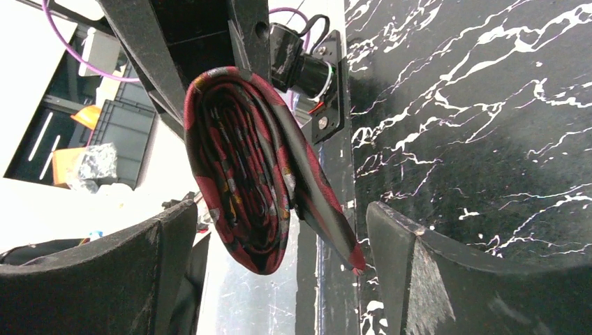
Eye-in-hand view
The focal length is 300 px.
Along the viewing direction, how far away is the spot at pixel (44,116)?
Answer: That's 2308 mm.
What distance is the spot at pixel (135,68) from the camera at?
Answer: The camera is 167 mm from the spot at pixel (135,68).
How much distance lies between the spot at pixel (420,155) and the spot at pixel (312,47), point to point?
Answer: My estimate is 350 mm.
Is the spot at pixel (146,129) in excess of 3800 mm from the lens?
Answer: No.
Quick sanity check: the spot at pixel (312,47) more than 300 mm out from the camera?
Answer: Yes.
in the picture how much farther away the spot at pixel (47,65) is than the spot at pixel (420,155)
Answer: Looks like 2059 mm.
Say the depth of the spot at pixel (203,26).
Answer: Roughly 173 mm.
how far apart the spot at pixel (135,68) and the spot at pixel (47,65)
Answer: Just about 2981 mm.
